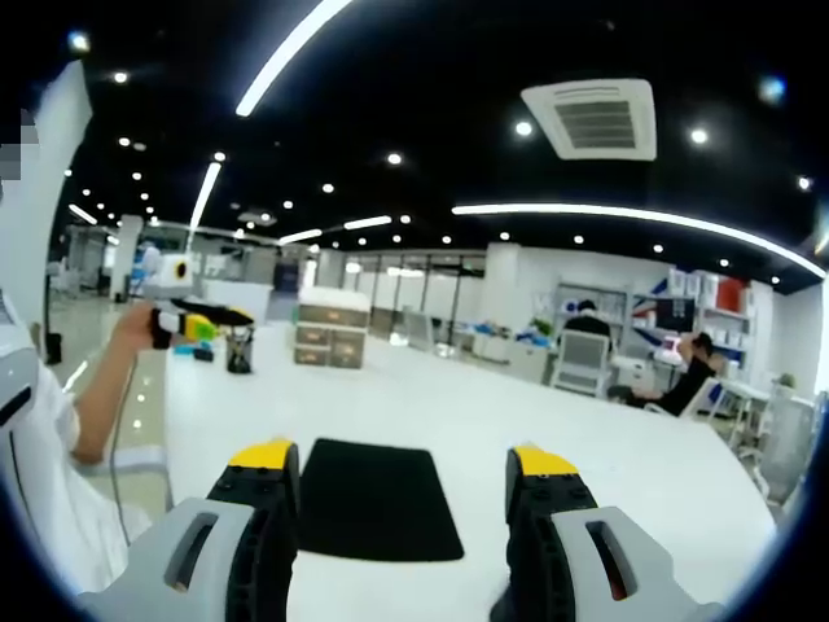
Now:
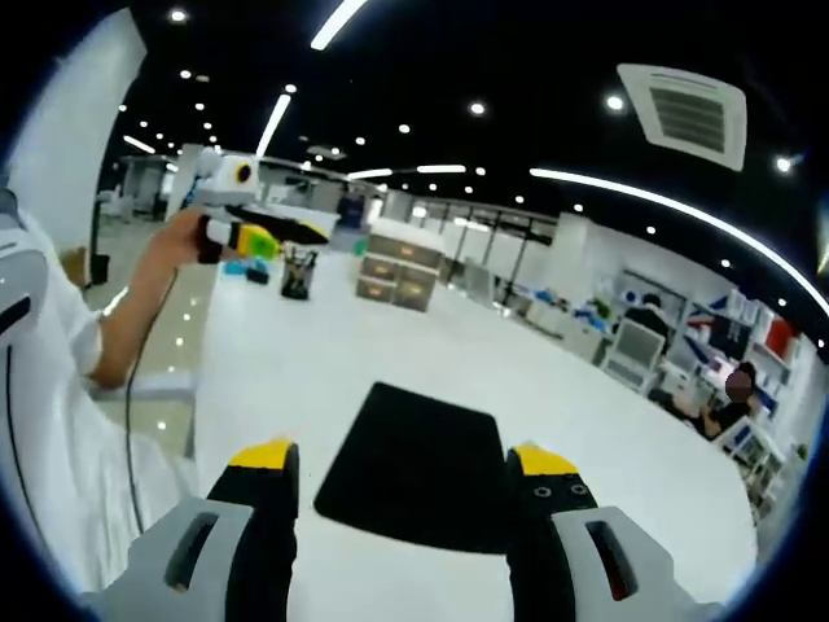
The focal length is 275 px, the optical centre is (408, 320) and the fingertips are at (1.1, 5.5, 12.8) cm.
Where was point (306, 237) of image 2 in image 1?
[238, 321]
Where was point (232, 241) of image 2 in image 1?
[181, 329]
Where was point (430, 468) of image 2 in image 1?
[373, 501]
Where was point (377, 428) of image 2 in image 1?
[323, 473]
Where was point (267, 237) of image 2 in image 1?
[207, 324]
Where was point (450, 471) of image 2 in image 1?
[391, 501]
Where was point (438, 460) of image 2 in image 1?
[379, 494]
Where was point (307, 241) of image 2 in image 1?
[241, 323]
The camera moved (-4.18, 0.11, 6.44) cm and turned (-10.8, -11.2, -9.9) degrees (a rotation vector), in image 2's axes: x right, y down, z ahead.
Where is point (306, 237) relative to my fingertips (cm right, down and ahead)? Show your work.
In image 1: (238, 321)
Lens distortion: too large to triangulate
Depth: about 30.1 cm
Right of the camera: about -12.1 cm
Down from the camera: about -9.9 cm
From the fingertips = (right, down, depth) - fingertips = (-12.1, -9.9, 30.1) - (1.1, 5.5, 12.8) = (-13.2, -15.4, 17.3) cm
Between the fingers? no
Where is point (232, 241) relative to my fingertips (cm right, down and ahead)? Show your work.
In image 1: (181, 329)
Lens distortion: too large to triangulate
Depth: about 22.4 cm
Right of the camera: about -17.4 cm
Down from the camera: about -7.9 cm
From the fingertips = (right, down, depth) - fingertips = (-17.4, -7.9, 22.4) - (1.1, 5.5, 12.8) = (-18.5, -13.4, 9.6) cm
Between the fingers? no
